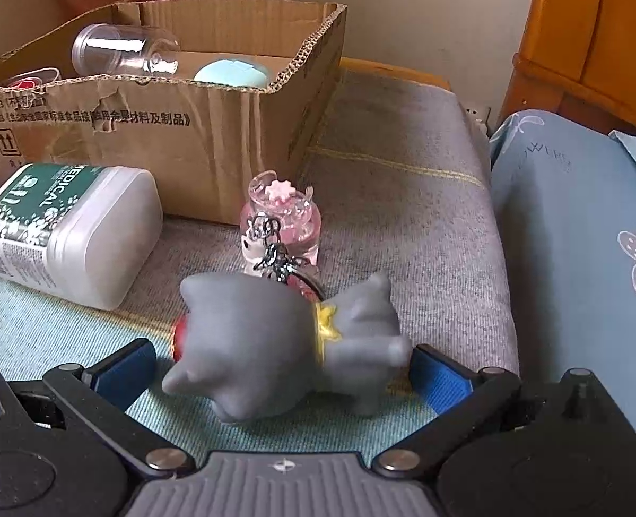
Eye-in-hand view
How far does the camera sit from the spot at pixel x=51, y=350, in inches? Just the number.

5.6

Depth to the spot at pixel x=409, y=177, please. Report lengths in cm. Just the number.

24.6

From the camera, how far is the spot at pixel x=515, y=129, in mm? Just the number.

593

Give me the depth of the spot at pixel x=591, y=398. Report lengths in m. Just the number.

0.074

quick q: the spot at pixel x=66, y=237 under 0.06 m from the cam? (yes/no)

No.

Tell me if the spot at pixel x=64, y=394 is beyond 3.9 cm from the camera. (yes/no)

Yes.

